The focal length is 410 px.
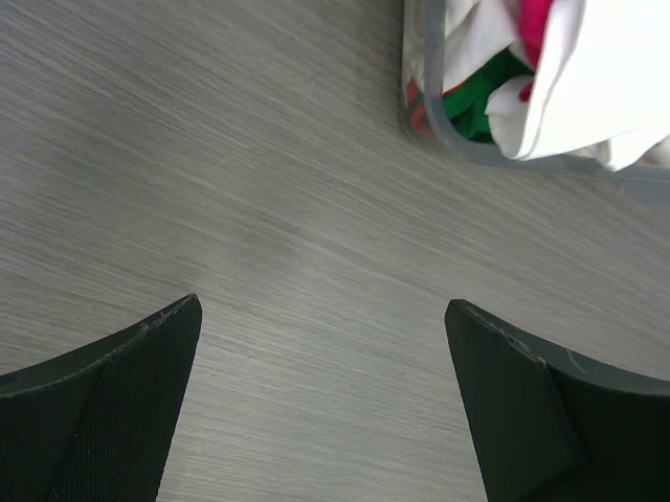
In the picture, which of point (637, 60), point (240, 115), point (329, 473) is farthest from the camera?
point (329, 473)

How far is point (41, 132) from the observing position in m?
0.245

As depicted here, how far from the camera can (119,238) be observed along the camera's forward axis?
26.4 cm

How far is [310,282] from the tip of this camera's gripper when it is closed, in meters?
0.163

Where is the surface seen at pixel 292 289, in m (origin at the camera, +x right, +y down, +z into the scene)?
(-0.032, 0.027, 0.307)

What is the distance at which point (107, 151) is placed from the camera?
0.847 ft

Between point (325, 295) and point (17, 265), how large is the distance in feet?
0.652

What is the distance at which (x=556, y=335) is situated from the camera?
40.4cm

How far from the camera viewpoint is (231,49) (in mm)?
281

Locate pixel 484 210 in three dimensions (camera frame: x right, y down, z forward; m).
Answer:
(0.131, -0.038, 0.363)

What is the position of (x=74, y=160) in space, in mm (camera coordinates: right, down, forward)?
(-162, -58, 252)

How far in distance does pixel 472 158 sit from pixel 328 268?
13.0 cm

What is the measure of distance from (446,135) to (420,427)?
246 mm

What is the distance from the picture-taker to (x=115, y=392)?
0.089m

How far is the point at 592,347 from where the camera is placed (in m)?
0.423

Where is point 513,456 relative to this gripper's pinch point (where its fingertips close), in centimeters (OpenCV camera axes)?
(4.6, 3.0, -5.2)

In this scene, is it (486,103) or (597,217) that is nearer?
(486,103)

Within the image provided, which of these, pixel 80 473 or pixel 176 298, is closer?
pixel 80 473

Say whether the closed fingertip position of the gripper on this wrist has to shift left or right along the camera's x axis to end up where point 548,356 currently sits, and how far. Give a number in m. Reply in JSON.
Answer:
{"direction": "right", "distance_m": 0.050}

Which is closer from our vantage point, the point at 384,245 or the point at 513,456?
the point at 513,456

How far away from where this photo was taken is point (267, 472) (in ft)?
1.018

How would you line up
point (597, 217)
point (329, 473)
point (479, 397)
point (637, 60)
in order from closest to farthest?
point (479, 397)
point (637, 60)
point (329, 473)
point (597, 217)

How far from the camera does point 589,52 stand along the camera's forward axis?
0.200 m

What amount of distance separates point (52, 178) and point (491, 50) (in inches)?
10.68

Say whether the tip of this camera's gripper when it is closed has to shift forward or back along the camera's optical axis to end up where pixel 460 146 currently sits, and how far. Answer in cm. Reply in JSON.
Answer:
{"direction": "forward", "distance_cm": 10.9}

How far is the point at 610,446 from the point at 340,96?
0.290 meters

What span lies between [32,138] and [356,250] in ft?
0.733
